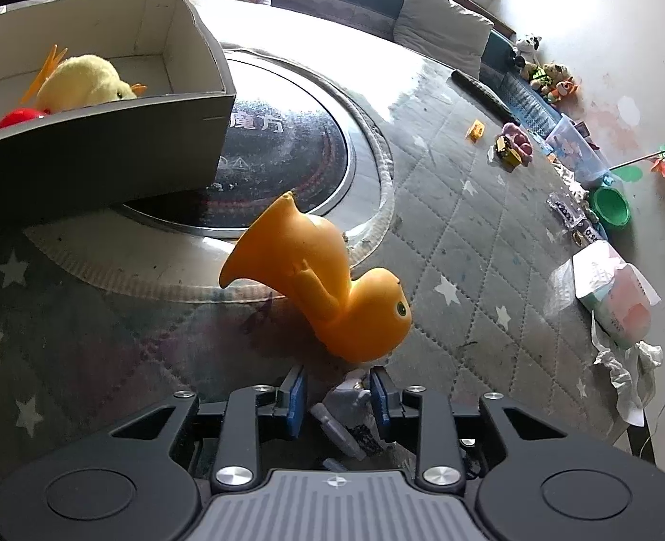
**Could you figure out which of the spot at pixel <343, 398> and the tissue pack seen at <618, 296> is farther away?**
The tissue pack seen at <618, 296> is the farther one.

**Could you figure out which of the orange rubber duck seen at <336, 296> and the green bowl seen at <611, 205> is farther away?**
The green bowl is the farther one.

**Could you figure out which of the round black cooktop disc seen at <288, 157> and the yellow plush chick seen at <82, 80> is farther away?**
The round black cooktop disc is the farther one.

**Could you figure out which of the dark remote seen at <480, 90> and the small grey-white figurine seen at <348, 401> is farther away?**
The dark remote is the farther one.

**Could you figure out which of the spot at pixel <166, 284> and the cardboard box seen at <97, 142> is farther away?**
The spot at pixel <166, 284> is the farther one.

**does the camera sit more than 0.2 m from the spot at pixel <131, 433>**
no

